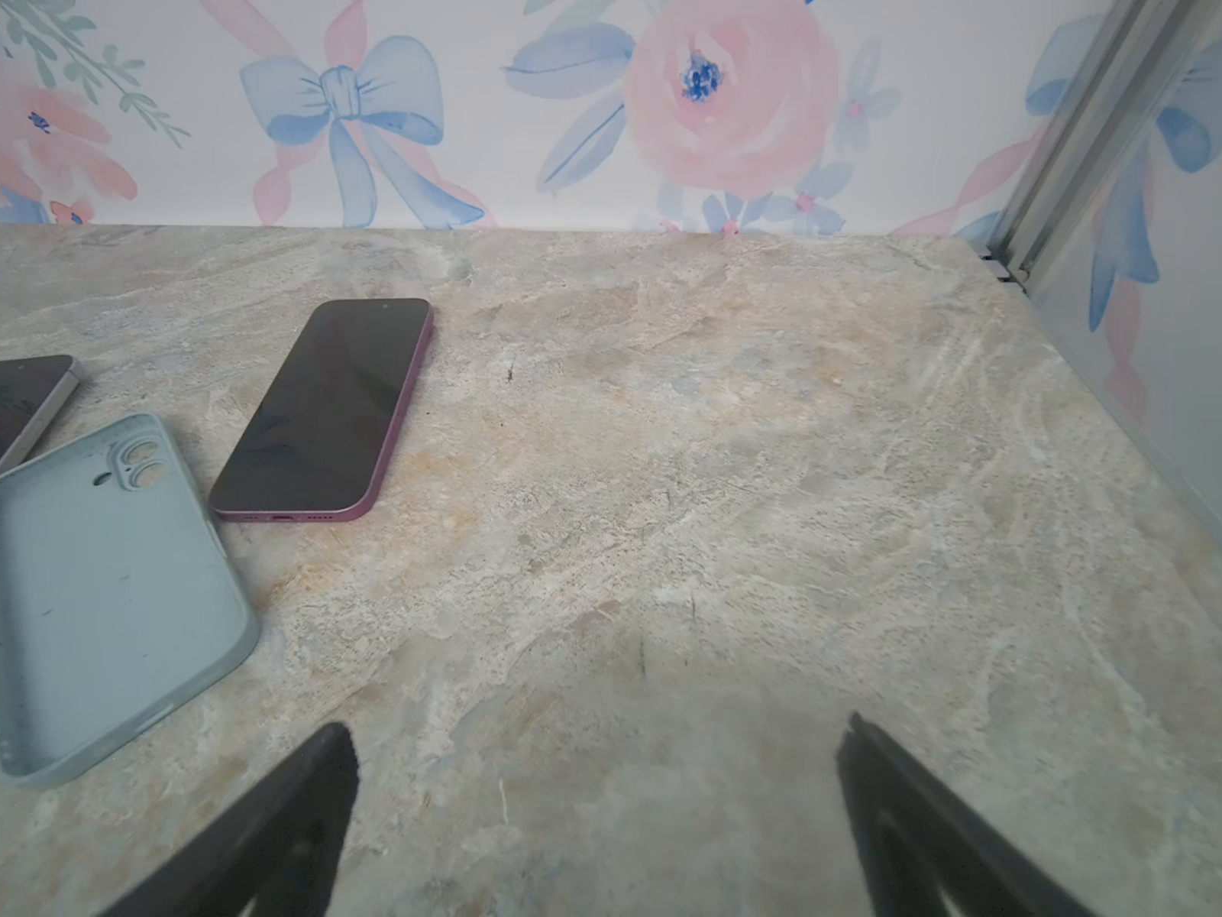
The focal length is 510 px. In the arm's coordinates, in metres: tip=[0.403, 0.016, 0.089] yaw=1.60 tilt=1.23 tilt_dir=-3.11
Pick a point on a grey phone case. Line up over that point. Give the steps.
Grey phone case: pixel (111, 597)
Where the gripper would land: (596, 840)
Offset right in the picture ≈ -0.191 m
Offset up in the picture ≈ 0.077 m
Picture right, in the arm's axes = (cos(yaw), sin(yaw)) = (cos(1.60), sin(1.60)) = (-0.029, 1.000)
Picture up, in the arm's axes = (-sin(yaw), cos(yaw)) = (-1.000, -0.029)
Move = offset right * picture right + offset up * picture up = -0.191 * (-0.029, 1.000) + 0.077 * (-1.000, -0.029) = (-0.071, -0.193) m
Goal = tip + move = (0.403, 0.016) + (-0.071, -0.193) = (0.332, -0.177) m
Distance to move = sqrt((-0.071)^2 + (-0.193)^2) = 0.206 m
Lined up before moving (within 0.02 m)? 0.206 >= 0.02, so no
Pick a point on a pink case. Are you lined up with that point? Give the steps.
Pink case: pixel (360, 507)
Where the gripper would land: (596, 840)
Offset right in the picture ≈ -0.102 m
Offset up in the picture ≈ 0.113 m
Picture right, in the arm's axes = (cos(yaw), sin(yaw)) = (cos(1.60), sin(1.60)) = (-0.029, 1.000)
Picture up, in the arm's axes = (-sin(yaw), cos(yaw)) = (-1.000, -0.029)
Move = offset right * picture right + offset up * picture up = -0.102 * (-0.029, 1.000) + 0.113 * (-1.000, -0.029) = (-0.110, -0.105) m
Goal = tip + move = (0.403, 0.016) + (-0.110, -0.105) = (0.293, -0.089) m
Distance to move = sqrt((-0.110)^2 + (-0.105)^2) = 0.152 m
Lined up (within 0.02 m)? 0.152 >= 0.02, so no
